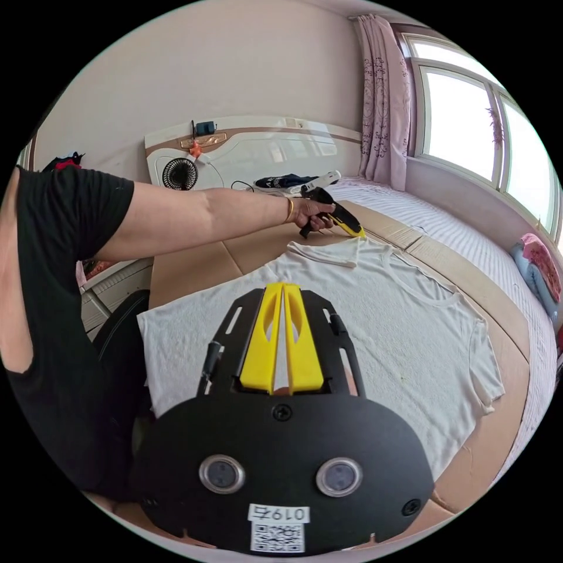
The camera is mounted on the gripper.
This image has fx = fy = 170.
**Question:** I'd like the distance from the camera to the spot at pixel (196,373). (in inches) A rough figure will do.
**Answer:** 12 in

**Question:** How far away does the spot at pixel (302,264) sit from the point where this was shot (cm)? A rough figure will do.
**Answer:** 50 cm

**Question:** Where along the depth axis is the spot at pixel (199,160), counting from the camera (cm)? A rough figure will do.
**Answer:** 106 cm

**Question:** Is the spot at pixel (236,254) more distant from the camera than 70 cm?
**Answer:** no

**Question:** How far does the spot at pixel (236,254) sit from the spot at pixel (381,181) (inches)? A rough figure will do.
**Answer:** 99 in

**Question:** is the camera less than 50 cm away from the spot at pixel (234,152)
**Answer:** no

